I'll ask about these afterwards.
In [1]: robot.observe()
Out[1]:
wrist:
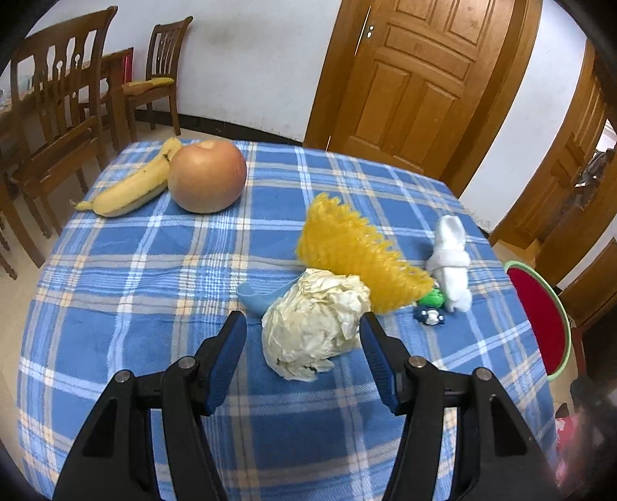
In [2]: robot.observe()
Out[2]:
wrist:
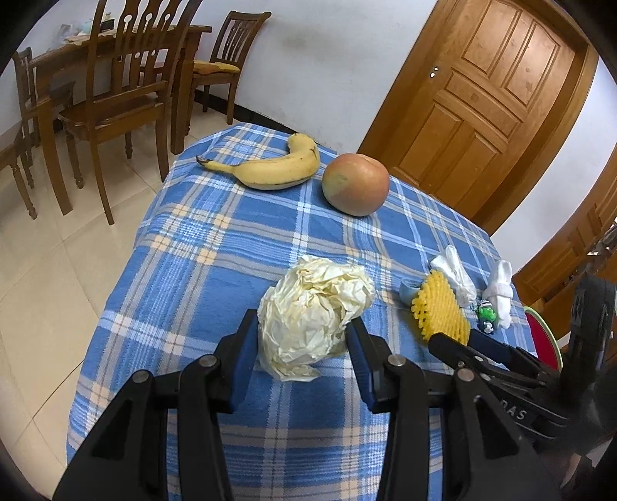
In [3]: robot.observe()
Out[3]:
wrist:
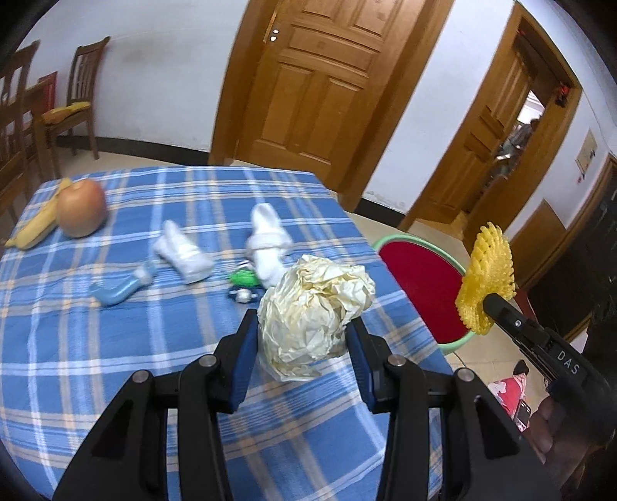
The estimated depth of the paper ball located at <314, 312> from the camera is 0.096 m.
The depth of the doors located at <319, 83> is 1.163 m.
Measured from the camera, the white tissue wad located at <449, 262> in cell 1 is 0.185 m away.
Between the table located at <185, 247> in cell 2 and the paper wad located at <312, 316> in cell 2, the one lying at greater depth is the table.
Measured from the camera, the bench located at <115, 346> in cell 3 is 0.142 m away.
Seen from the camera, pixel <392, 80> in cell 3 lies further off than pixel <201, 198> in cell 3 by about 0.743 m.
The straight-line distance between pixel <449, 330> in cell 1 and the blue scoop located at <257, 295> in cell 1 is 0.169 m.
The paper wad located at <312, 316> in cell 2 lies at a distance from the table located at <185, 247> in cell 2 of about 0.115 m.
